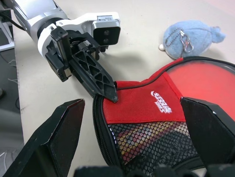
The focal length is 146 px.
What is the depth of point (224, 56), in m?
0.285
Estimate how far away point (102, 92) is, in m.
0.150
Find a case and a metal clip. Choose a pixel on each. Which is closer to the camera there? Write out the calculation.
Case: at (154, 121), depth ≈ 14.7 cm
Metal clip: at (186, 43), depth ≈ 23.0 cm
Compare the depths: 14.7 < 23.0
Answer: case
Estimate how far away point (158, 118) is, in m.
0.148
